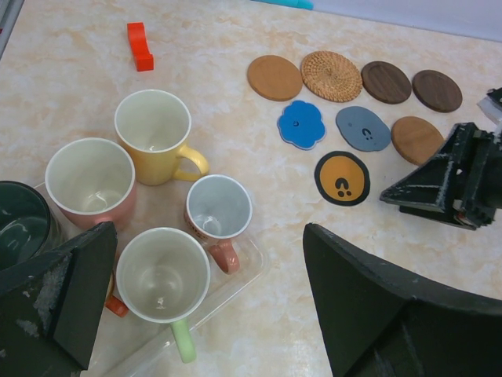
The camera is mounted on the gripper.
Input: Horizontally speaking, would a leftward step take the gripper away from the yellow cup @ (151, 117)? True or false?
Output: false
Input: which is farther from the gripper fingertips, the pinkish cup @ (89, 174) or the green cup @ (1, 228)?
Output: green cup
Input: For reaching the yellow cup @ (151, 117), does the green cup @ (1, 228) go up or down in the picture?
Output: up
